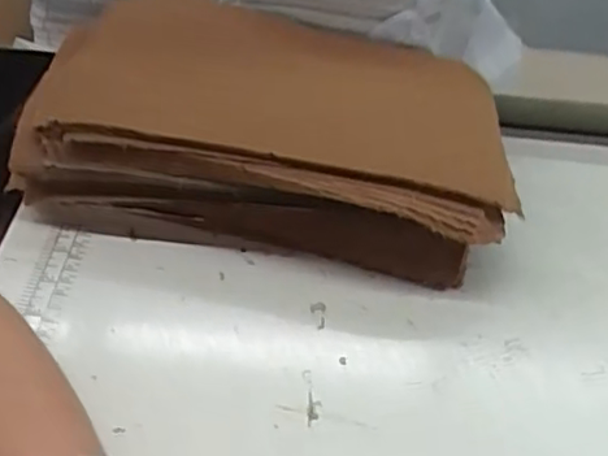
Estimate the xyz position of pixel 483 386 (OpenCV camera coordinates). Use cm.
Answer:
(9.0, 7.9, 39.7)

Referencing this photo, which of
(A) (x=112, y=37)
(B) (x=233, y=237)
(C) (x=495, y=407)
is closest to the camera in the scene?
(C) (x=495, y=407)

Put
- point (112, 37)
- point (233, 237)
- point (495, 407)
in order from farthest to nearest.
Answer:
1. point (112, 37)
2. point (233, 237)
3. point (495, 407)

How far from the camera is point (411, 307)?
420 millimetres

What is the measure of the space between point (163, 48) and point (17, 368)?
31.4cm

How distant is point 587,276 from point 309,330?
0.584 ft

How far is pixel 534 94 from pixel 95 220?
33.5 cm

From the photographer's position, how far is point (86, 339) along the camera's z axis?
0.378 meters

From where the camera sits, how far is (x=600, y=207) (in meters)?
0.528

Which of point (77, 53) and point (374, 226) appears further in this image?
point (77, 53)

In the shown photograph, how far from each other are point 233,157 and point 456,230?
122mm

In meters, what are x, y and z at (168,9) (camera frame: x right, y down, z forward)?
(-0.089, -0.143, 0.524)

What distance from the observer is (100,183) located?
1.418ft

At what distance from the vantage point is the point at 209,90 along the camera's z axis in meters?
0.543

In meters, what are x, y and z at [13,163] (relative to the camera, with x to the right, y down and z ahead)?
(-0.161, -0.036, 0.437)

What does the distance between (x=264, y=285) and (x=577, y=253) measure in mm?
194

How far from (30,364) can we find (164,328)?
12.4 centimetres

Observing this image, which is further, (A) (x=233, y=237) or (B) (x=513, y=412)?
(A) (x=233, y=237)

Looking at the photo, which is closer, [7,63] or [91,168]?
[91,168]

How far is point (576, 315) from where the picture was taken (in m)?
0.431

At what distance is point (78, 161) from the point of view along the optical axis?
0.430 metres

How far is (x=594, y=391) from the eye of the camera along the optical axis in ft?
1.316

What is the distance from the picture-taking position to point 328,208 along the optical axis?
0.428 metres
